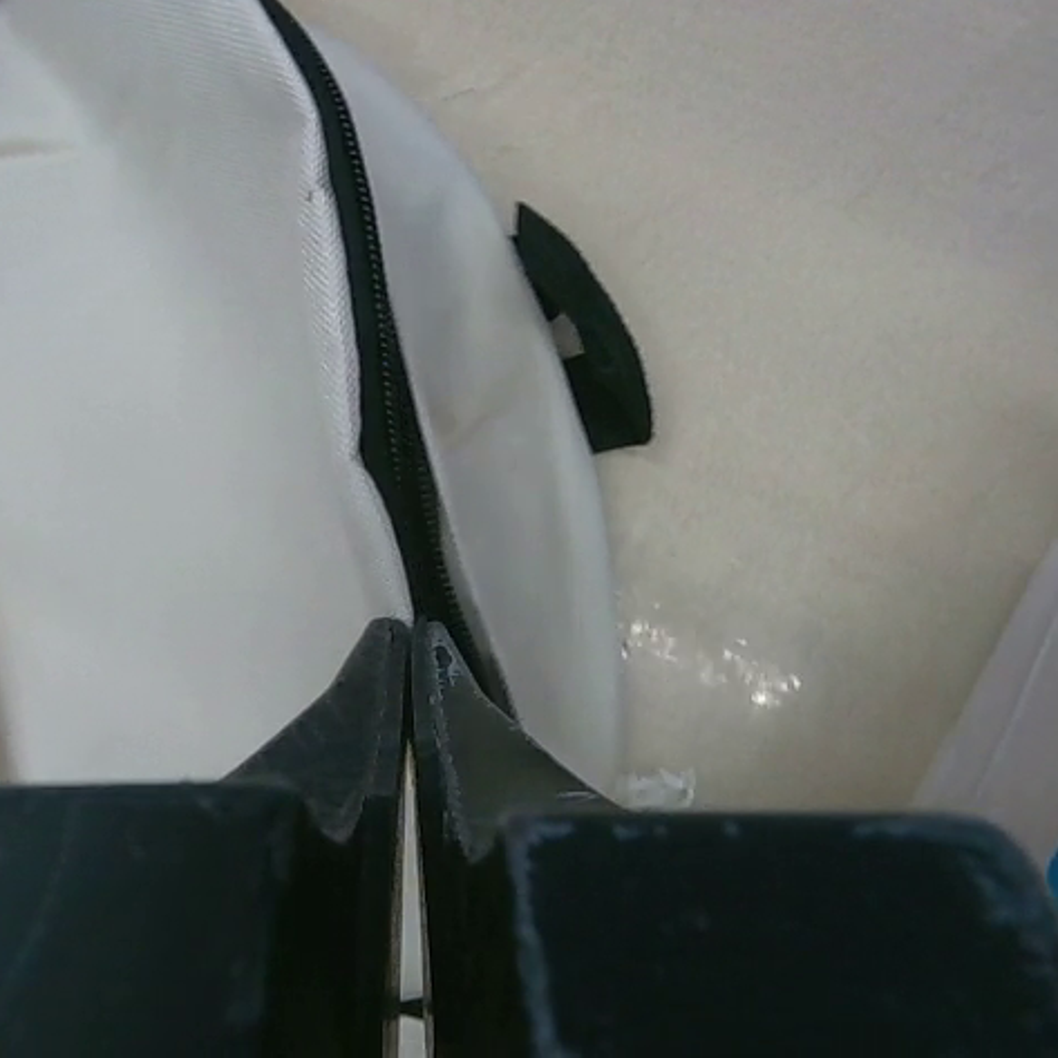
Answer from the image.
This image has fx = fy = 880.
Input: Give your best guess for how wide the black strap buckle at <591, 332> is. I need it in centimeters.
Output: 1.7
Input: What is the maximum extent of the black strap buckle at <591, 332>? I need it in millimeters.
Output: 66
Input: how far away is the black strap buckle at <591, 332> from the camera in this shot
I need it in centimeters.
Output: 22.6
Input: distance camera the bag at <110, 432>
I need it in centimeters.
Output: 24.9
